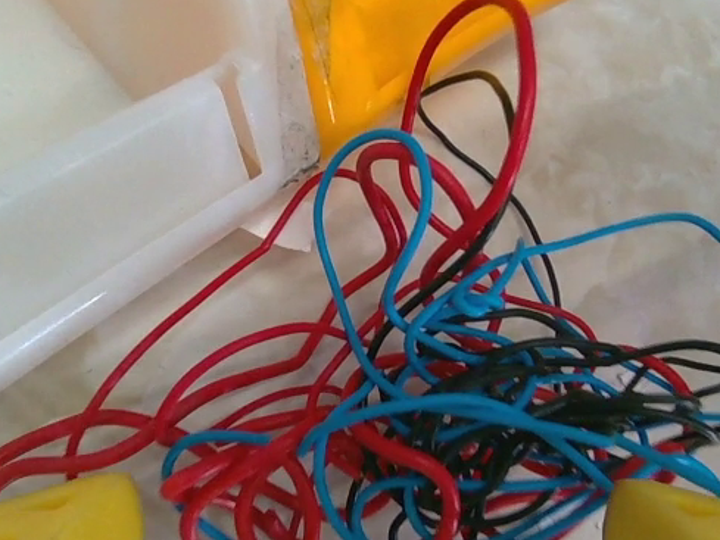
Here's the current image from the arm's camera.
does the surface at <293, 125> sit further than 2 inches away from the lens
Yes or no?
yes

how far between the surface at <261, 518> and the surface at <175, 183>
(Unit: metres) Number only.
0.066

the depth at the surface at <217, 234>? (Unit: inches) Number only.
4.3

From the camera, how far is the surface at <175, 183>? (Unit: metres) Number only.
0.099

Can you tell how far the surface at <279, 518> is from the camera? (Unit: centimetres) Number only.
11.5

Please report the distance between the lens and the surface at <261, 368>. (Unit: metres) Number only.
0.130

